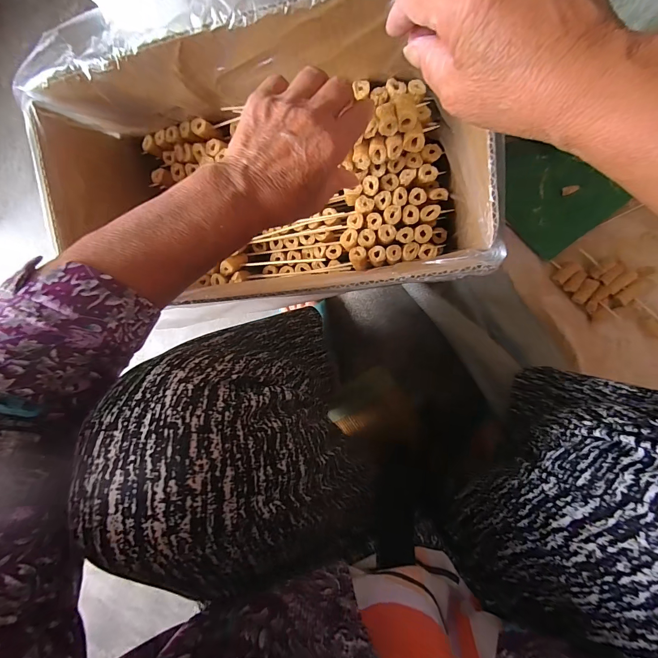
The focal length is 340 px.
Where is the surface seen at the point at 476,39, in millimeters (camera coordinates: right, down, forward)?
(70, -139, 156)

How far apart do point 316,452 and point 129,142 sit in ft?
1.372

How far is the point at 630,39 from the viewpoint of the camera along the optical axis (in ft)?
0.476

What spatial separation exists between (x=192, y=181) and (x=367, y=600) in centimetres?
29.4

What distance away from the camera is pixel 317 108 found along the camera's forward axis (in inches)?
9.33

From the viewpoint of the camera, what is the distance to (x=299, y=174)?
9.45 inches

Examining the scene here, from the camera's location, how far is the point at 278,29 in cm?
25.7

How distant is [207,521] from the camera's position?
0.174 metres

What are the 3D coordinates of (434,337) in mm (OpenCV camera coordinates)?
(175, 11, 567)

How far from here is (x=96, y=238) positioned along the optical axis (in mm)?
201

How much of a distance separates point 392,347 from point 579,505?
400 mm

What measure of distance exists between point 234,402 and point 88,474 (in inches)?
2.99

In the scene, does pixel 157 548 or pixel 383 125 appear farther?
pixel 383 125

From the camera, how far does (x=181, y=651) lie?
0.176 metres

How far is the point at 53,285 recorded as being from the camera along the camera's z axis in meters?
0.183

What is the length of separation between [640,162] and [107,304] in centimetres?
27.6

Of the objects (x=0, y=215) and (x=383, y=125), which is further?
(x=0, y=215)

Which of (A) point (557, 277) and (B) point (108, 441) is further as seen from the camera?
(A) point (557, 277)

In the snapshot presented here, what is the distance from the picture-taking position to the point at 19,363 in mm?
172

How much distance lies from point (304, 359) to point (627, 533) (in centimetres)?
33.8

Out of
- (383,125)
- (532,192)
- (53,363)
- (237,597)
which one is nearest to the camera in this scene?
(53,363)

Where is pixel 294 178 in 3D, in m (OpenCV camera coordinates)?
(-0.025, -0.111, 0.240)

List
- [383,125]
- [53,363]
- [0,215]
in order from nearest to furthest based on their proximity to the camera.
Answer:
[53,363], [383,125], [0,215]
